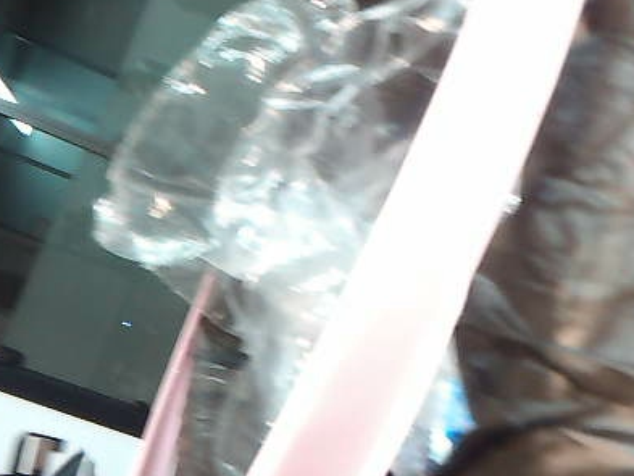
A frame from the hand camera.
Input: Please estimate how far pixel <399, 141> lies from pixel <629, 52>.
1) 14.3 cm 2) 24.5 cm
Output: 1)
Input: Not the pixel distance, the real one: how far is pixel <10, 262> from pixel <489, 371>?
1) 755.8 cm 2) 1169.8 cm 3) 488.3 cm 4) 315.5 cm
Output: 4)
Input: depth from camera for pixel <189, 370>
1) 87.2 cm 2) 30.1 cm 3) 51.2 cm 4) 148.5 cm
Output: 2)
